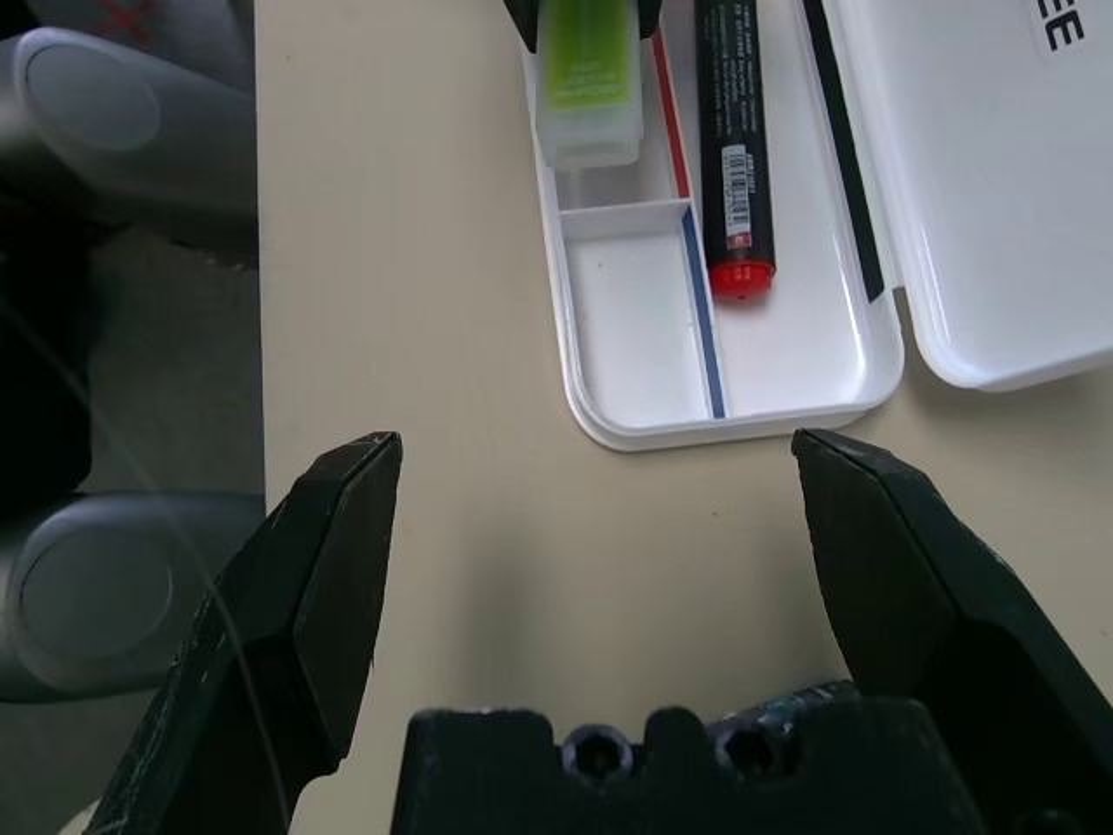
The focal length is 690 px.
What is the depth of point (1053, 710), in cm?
6.9
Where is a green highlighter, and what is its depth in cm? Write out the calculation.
Pixel: (588, 47)
Endpoints: (538, 85), (640, 85)
Size in the image = 640 - 538 = 102 px
Real size: about 2.4 cm
Distance = focal length * real size / size in the image = 690 * 2.4 / 102 = 16.2 cm
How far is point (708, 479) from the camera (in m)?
0.184
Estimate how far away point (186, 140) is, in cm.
35.8
